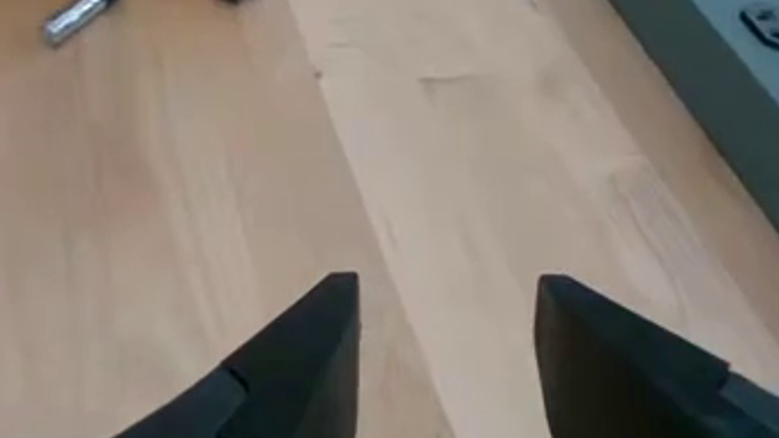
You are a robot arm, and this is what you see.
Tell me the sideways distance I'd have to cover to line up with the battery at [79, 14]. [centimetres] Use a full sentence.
Compared with the fingertips, the battery at [79, 14] sits off to the side by 13.6 centimetres left.

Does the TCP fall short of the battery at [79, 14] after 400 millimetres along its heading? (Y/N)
N.

